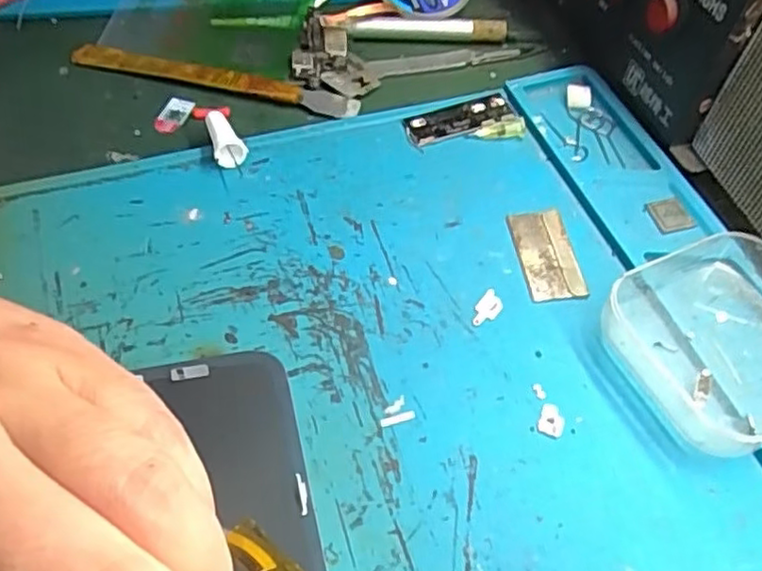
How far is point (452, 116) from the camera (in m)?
0.26
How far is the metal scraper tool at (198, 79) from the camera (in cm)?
27.4
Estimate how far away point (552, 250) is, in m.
0.23
